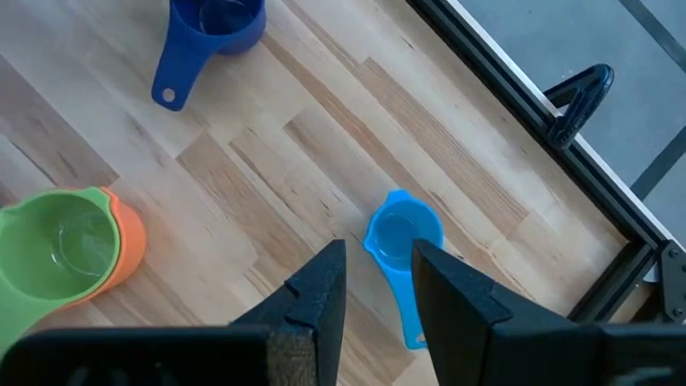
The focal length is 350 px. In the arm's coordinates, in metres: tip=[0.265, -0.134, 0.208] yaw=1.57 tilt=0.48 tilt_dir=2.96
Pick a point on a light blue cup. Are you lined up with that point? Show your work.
Light blue cup: at (404, 236)
Spot straight below the gripper: (340, 242)
Offset right in the image ≈ 0.056 m
Offset up in the image ≈ 0.005 m
Image right, in the arm's axes = (cos(yaw), sin(yaw)) = (cos(1.57), sin(1.57)) = (0.001, 1.000)
Image up, in the arm's axes = (-sin(yaw), cos(yaw)) = (-1.000, 0.001)
Move = offset right × image right + offset up × image up = 0.056 × (0.001, 1.000) + 0.005 × (-1.000, 0.001) = (-0.005, 0.056) m
New position = tip + move = (0.265, -0.134) + (-0.005, 0.056) = (0.260, -0.078) m
Length of the move = √((-0.005)² + 0.056²) = 0.056 m
Lined up (within 0.02 m)? 0.056 ≥ 0.02, so no
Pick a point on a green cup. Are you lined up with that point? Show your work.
Green cup: at (59, 247)
Spot straight below the gripper: (340, 242)
Offset right in the image ≈ -0.234 m
Offset up in the image ≈ -0.004 m
Image right, in the arm's axes = (cos(yaw), sin(yaw)) = (cos(1.57), sin(1.57)) = (0.001, 1.000)
Image up, in the arm's axes = (-sin(yaw), cos(yaw)) = (-1.000, 0.001)
Move = offset right × image right + offset up × image up = -0.234 × (0.001, 1.000) + (-0.004) × (-1.000, 0.001) = (0.004, -0.234) m
New position = tip + move = (0.265, -0.134) + (0.004, -0.234) = (0.269, -0.368) m
Length of the move = √(0.004² + (-0.234)²) = 0.234 m
Lined up (within 0.02 m)? 0.234 ≥ 0.02, so no
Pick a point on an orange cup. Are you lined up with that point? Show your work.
Orange cup: at (127, 241)
Spot straight below the gripper: (340, 242)
Offset right in the image ≈ -0.164 m
Offset up in the image ≈ 0.001 m
Image right, in the arm's axes = (cos(yaw), sin(yaw)) = (cos(1.57), sin(1.57)) = (0.001, 1.000)
Image up, in the arm's axes = (-sin(yaw), cos(yaw)) = (-1.000, 0.001)
Move = offset right × image right + offset up × image up = -0.164 × (0.001, 1.000) + 0.001 × (-1.000, 0.001) = (-0.001, -0.164) m
New position = tip + move = (0.265, -0.134) + (-0.001, -0.164) = (0.264, -0.298) m
Length of the move = √((-0.001)² + (-0.164)²) = 0.164 m
Lined up (within 0.02 m)? 0.164 ≥ 0.02, so no
